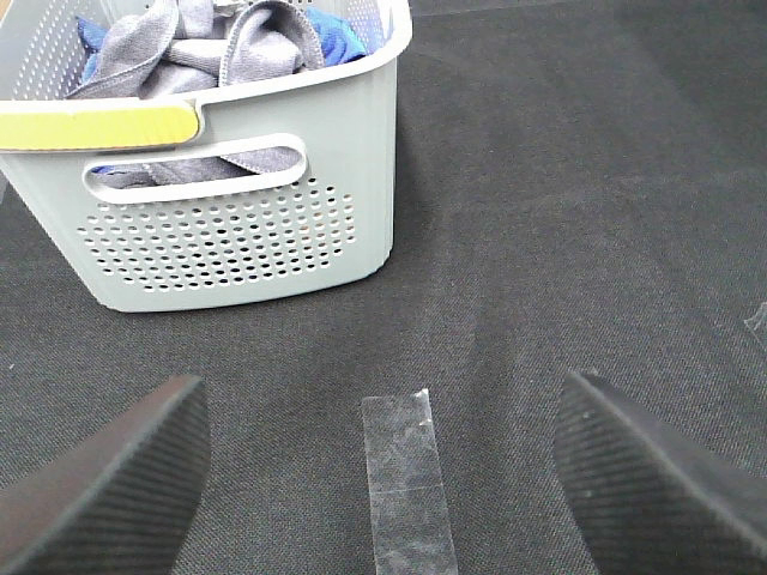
Input: Would the horizontal pixel coordinate of the centre be larger than that of the grey perforated basket at (x=239, y=229)? Answer in JSON.
Output: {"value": "yes"}
Input: Assuming x increases rightward, does the grey perforated basket at (x=239, y=229) have a smaller x-coordinate than the image's centre pixel? Answer in JSON.
Output: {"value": "yes"}
